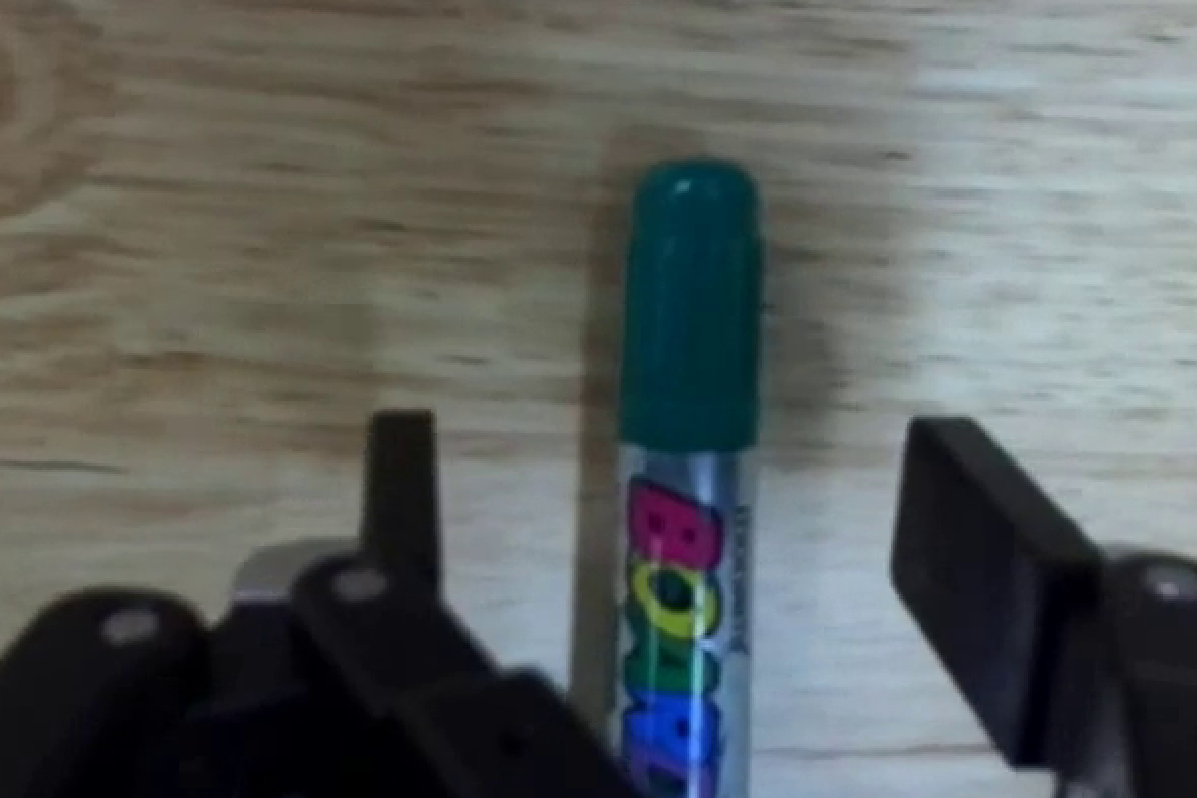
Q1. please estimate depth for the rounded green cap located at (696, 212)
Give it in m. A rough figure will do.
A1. 0.17m

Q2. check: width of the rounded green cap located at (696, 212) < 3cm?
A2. yes

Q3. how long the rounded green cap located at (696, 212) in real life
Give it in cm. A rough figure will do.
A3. 3cm

